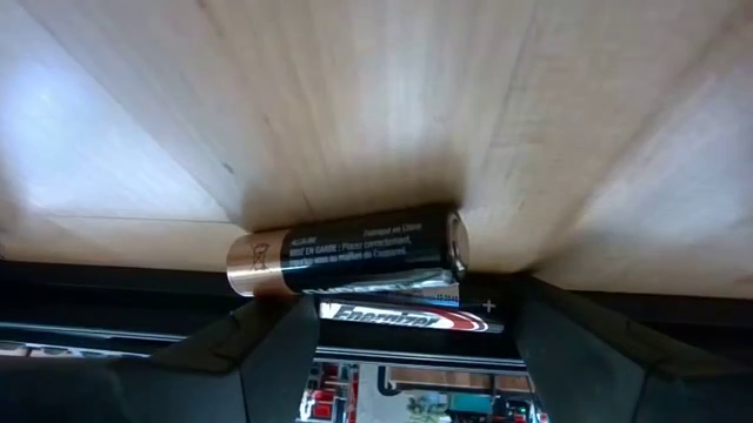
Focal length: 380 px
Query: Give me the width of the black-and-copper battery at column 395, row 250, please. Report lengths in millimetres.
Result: About 14mm, judging by the image.
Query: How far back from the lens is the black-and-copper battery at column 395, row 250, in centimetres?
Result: Approximately 6.5cm.
